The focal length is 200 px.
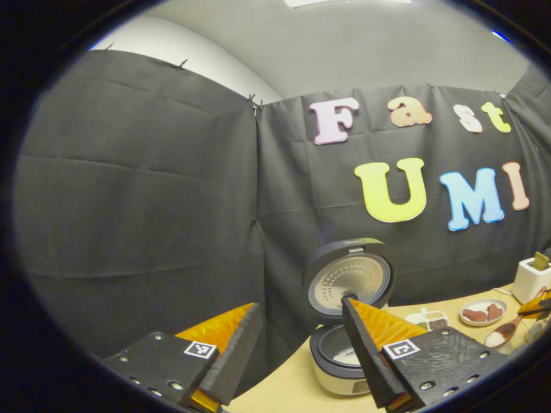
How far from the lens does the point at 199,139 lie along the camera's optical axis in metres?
0.851

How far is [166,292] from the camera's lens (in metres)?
0.575

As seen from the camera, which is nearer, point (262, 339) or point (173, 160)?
point (173, 160)

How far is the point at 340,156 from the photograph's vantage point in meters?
0.950

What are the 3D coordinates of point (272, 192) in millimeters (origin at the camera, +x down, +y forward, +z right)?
(-86, 1074, -18)

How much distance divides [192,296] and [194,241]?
25.7 centimetres

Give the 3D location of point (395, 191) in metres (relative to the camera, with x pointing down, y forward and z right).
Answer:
(-0.081, 0.794, 0.566)

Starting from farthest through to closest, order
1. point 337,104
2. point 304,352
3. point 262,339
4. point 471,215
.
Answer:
point 337,104
point 262,339
point 471,215
point 304,352

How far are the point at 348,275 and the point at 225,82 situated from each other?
2.369 meters

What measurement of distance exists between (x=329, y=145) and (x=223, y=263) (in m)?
0.874

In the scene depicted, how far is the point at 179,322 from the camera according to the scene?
560 mm

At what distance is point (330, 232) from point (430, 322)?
0.652 meters

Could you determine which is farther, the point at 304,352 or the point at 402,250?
the point at 402,250

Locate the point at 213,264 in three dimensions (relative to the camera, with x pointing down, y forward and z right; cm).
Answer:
(28.2, 78.8, -27.5)

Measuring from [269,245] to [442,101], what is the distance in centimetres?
148.9

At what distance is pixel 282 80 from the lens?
2542mm

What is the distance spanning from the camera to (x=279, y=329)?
3.192 ft

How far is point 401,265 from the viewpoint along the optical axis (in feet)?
2.385

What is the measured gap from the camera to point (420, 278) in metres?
0.669

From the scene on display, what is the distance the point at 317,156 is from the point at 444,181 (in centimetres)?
69.7

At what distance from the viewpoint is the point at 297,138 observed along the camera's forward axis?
3.561 feet

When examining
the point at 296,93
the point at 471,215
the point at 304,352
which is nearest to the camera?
the point at 304,352
